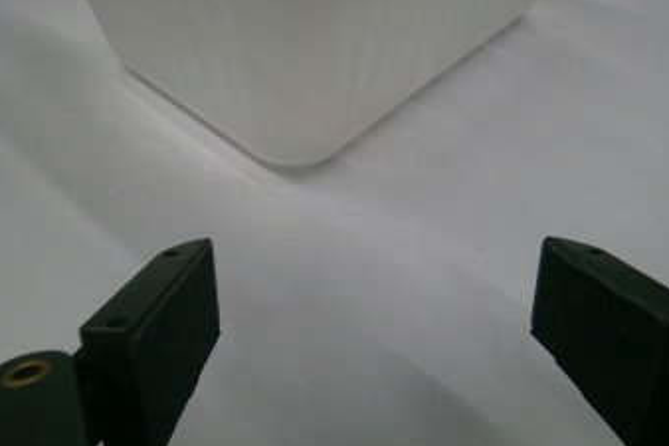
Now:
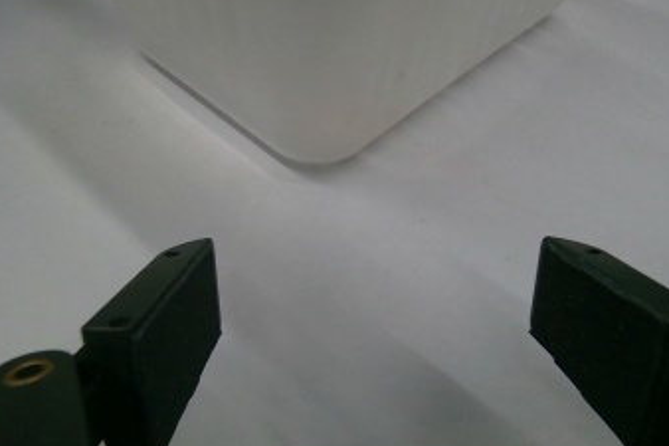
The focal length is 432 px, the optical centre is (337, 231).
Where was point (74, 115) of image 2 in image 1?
[59, 128]
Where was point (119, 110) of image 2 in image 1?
[103, 121]
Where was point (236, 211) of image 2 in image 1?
[219, 214]
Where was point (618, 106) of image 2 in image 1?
[588, 101]
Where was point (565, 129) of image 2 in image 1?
[537, 126]
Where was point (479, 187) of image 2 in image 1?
[455, 184]
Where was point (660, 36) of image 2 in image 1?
[628, 34]
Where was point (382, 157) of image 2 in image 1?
[360, 158]
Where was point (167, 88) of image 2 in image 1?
[149, 98]
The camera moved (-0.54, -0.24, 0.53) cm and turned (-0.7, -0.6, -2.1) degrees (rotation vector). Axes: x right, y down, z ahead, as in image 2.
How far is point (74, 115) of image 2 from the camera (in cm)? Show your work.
Same point in image 1: (59, 128)
Lens distortion: small
With the camera's turn undone = (59, 128) rotated by (0.7, 0.6, 2.1) degrees = (69, 113)
Shift in x = 69 - 74 = -5 px, too small to triangulate
Estimated depth ~ 17.0 cm
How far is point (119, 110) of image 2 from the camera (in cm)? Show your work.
Same point in image 1: (103, 121)
Lens distortion: small
With the camera's turn undone = (103, 121) rotated by (0.7, 0.6, 2.1) degrees = (112, 108)
Shift in x = 112 - 119 = -7 px, too small to triangulate
Estimated depth ~ 17.4 cm
